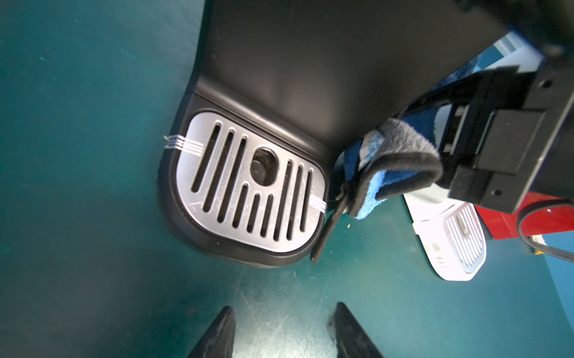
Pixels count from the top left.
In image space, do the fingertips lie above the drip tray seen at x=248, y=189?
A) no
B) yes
A) no
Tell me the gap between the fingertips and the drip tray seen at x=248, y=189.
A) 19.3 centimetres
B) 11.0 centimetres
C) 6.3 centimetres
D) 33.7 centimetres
C) 6.3 centimetres
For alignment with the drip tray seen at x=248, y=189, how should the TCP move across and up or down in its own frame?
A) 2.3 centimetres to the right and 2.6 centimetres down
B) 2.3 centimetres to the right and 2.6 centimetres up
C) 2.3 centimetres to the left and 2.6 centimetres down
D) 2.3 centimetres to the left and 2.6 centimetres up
D) 2.3 centimetres to the left and 2.6 centimetres up
